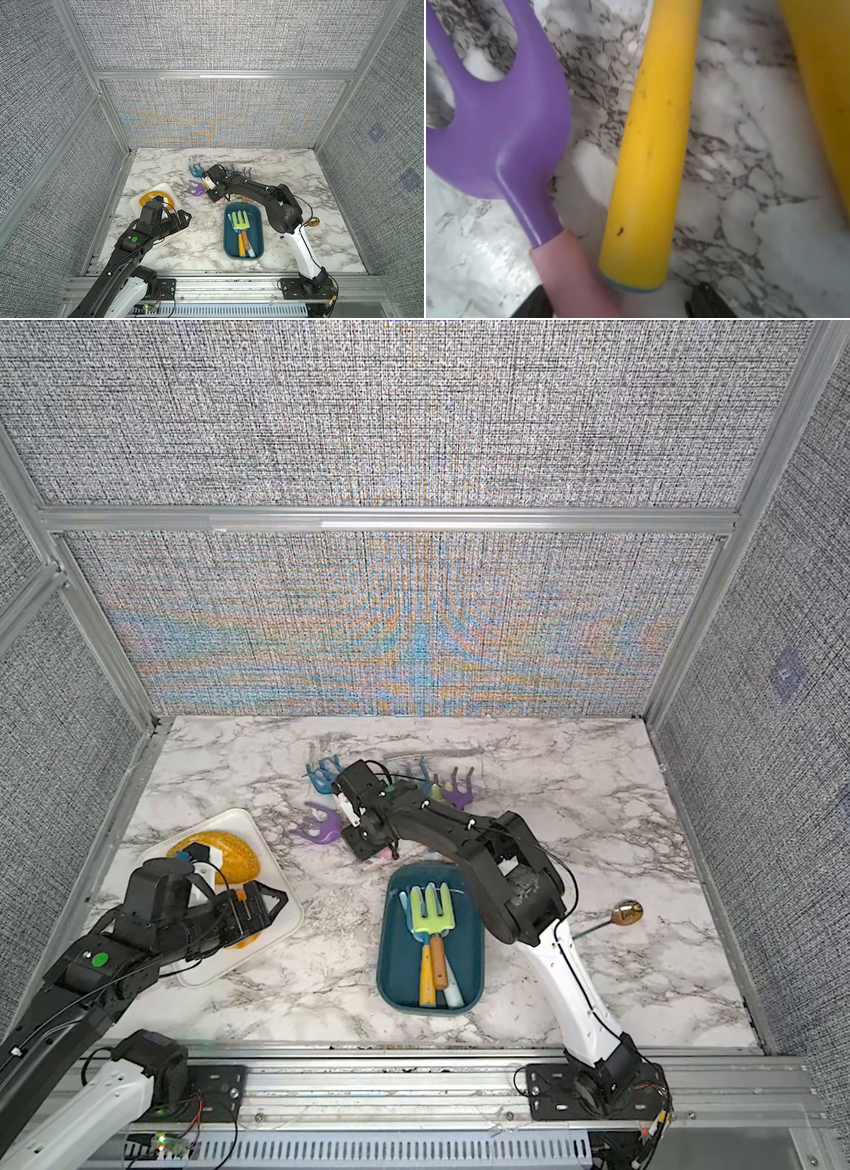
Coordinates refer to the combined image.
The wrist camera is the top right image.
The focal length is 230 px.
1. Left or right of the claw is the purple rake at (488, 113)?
My answer: left.
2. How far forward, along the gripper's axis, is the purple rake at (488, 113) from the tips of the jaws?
Close to 0.019 m.
